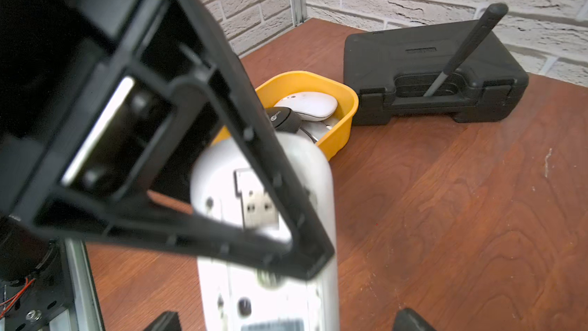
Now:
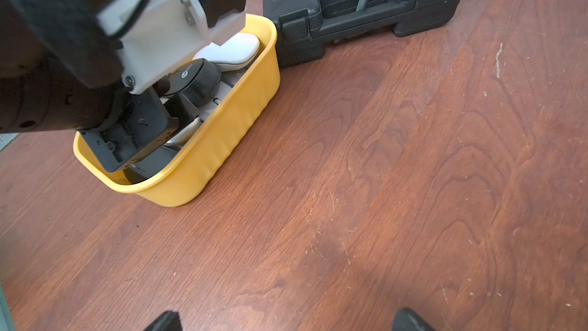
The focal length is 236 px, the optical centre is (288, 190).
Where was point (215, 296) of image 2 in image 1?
hidden
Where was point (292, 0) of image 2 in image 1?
[372, 78]
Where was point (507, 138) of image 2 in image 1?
[552, 232]
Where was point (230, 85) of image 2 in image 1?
[306, 132]
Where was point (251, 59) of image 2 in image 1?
[329, 116]
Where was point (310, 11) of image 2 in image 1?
[387, 90]
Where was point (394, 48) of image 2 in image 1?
[452, 131]
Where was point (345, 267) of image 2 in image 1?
[396, 311]
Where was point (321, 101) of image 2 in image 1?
[384, 162]
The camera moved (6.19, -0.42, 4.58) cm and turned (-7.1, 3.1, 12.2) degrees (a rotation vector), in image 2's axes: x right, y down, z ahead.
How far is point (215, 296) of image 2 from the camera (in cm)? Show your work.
Match in image 1: hidden, so can't triangulate
Depth: about 21.4 cm
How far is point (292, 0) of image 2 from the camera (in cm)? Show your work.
Match in image 1: (372, 78)
Lens distortion: small, but non-square pixels can throw off triangulation
Depth: about 29.1 cm
